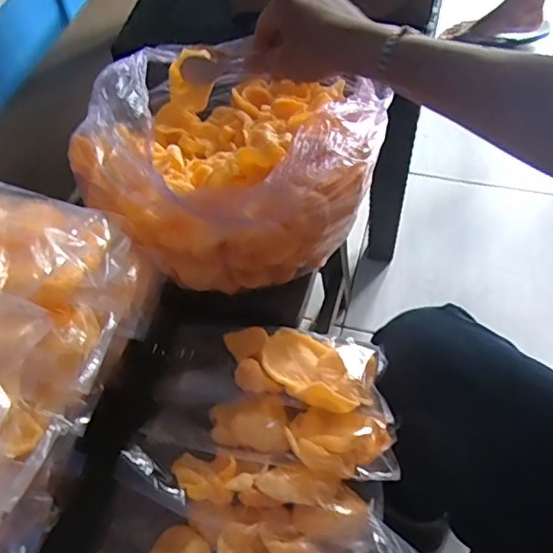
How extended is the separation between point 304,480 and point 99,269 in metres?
0.221

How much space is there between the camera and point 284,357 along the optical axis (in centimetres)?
46.9

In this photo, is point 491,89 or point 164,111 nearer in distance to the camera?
point 491,89

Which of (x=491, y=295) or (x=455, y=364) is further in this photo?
(x=491, y=295)

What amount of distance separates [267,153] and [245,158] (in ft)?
0.072

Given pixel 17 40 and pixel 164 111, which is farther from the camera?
pixel 17 40

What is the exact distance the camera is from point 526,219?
1.008 metres

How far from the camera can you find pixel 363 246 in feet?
3.405

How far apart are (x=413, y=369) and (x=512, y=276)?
24.01 inches

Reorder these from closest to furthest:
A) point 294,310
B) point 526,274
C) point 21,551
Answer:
point 21,551 < point 294,310 < point 526,274

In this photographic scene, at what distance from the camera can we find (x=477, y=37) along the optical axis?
140.0 cm

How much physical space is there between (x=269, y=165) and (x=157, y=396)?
23.1cm

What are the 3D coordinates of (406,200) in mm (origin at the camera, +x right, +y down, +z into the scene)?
(259, -151, 1096)

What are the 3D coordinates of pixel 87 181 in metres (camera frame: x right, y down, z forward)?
(-0.174, -0.088, 0.507)

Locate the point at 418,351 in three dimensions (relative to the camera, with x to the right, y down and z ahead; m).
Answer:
(0.128, 0.068, 0.498)

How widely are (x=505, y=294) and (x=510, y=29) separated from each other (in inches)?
29.27

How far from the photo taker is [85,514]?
0.430 m

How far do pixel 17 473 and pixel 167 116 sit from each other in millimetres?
400

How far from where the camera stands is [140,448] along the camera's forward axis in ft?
1.348

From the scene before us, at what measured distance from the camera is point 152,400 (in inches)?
17.54

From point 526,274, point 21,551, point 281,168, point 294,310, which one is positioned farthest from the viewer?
point 526,274

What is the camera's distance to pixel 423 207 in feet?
3.544

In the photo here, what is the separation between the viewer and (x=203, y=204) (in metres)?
0.451
